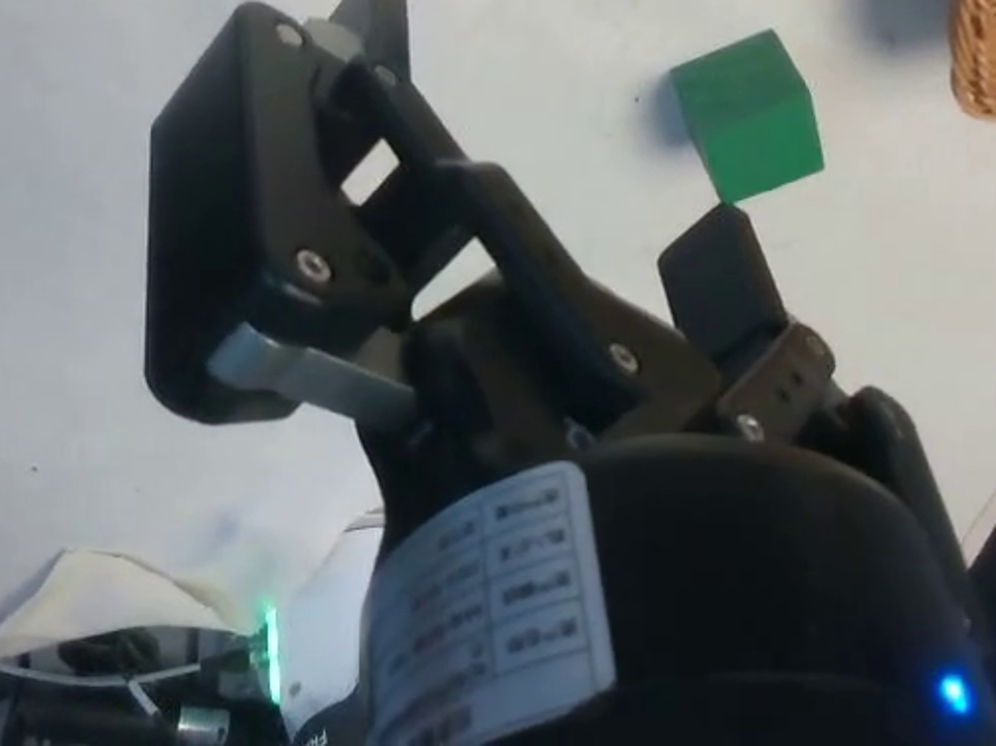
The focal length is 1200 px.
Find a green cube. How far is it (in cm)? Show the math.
Pixel: (745, 100)
Opposite edges: (724, 49), (778, 186)
Apparent size = √((778 − 724)² + (186 − 49)²) = 147 px
Actual size ≈ 6.8 cm
Depth = focal length × actual size / apparent size = 1200 × 6.8 / 147 = 55.5 cm
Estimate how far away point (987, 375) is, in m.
0.766
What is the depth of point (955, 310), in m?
0.718
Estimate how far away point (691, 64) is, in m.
0.568
